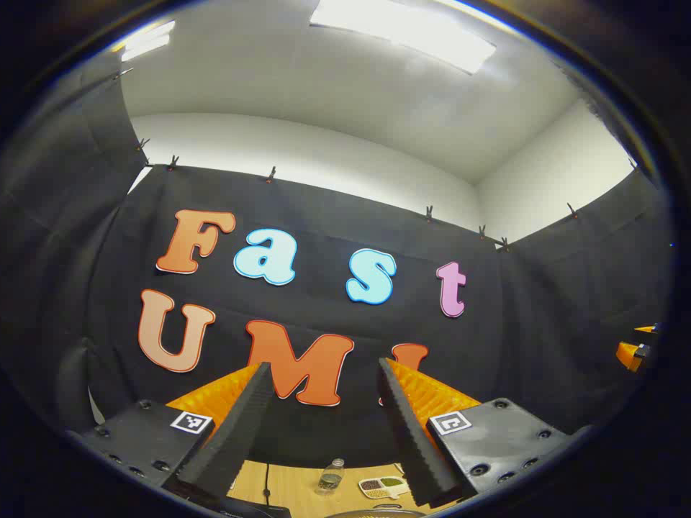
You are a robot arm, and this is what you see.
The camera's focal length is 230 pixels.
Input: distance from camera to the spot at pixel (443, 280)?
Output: The spot at pixel (443, 280) sits 31.4 inches from the camera.
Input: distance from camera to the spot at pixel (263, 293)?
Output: The spot at pixel (263, 293) sits 26.9 inches from the camera.
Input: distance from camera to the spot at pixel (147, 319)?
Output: The spot at pixel (147, 319) sits 22.1 inches from the camera.
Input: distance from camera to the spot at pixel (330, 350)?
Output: The spot at pixel (330, 350) sits 26.1 inches from the camera.
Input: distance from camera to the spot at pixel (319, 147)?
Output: The spot at pixel (319, 147) sits 66.7 inches from the camera.
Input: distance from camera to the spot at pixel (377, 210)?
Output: The spot at pixel (377, 210) sits 35.0 inches from the camera.
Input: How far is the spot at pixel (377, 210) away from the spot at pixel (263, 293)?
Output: The distance separating the spot at pixel (377, 210) and the spot at pixel (263, 293) is roughly 21.8 inches.
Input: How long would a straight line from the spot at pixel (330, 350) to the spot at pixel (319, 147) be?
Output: The spot at pixel (330, 350) and the spot at pixel (319, 147) sit about 67.8 inches from each other.
